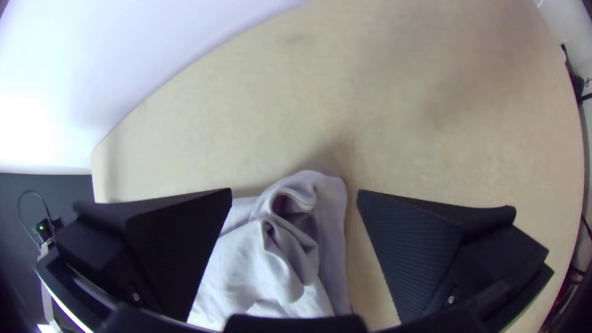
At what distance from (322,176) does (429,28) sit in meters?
0.16

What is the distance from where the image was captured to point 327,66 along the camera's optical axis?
179 millimetres

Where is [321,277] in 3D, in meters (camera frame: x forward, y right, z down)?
(0.158, 0.024, 0.122)

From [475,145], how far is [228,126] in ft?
0.78

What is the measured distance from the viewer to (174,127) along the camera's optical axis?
0.26 meters

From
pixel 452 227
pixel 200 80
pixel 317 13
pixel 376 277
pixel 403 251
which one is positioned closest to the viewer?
pixel 452 227

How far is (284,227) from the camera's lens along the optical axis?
0.466ft

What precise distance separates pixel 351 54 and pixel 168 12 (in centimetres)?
21.3

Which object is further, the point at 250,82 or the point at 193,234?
the point at 250,82

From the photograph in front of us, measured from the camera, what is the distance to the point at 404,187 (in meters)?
0.15

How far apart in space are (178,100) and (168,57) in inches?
3.01

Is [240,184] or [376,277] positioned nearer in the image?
[376,277]

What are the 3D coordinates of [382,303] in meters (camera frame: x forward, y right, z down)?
(0.141, 0.082, 0.153)

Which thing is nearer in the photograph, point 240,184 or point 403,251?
point 403,251

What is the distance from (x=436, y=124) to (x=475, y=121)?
38 millimetres

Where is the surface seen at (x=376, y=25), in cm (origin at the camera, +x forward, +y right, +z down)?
(16.2, 7.4, -10.5)

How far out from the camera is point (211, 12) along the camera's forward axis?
0.685ft

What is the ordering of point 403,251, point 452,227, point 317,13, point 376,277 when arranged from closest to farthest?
point 452,227, point 403,251, point 376,277, point 317,13

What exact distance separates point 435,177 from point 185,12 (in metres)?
0.31

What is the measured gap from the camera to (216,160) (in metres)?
0.23

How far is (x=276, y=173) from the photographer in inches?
7.61

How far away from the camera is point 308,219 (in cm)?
15.5

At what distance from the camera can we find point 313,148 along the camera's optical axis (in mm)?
180
